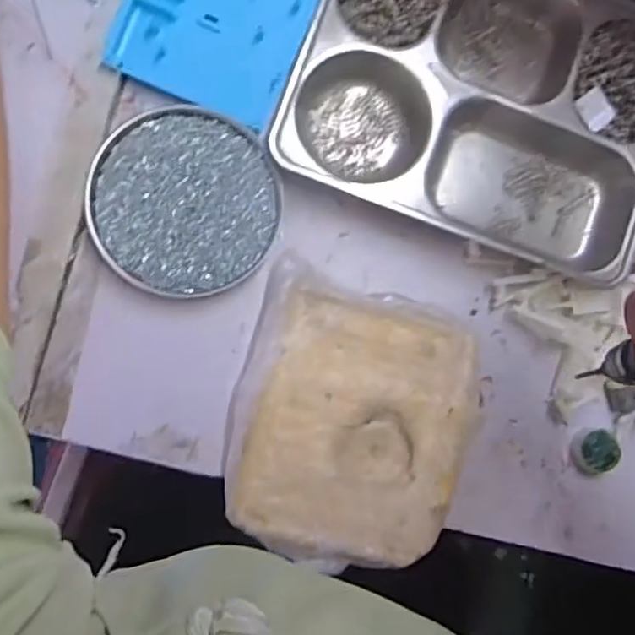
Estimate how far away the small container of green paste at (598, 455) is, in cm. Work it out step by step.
Opposite edges: (569, 452), (621, 452)
Actual size ≈ 4.1 cm
Size in pixels = 621 - 569 = 52 px
Focal length ≈ 620 px
Depth = focal length * actual size / size in pixels = 620 * 4.1 / 52 = 48.9 cm
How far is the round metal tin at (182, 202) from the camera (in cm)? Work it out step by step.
Opposite edges: (83, 202), (282, 202)
Actual size ≈ 14.6 cm
Size in pixels = 282 - 83 = 199 px
Depth = focal length * actual size / size in pixels = 620 * 14.6 / 199 = 45.5 cm
